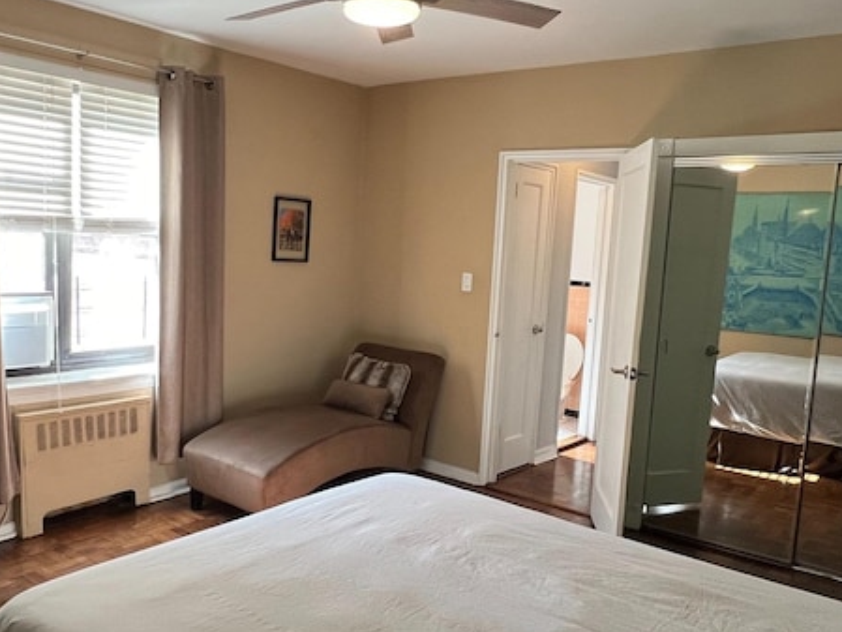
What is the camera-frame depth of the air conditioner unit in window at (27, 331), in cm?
345.9
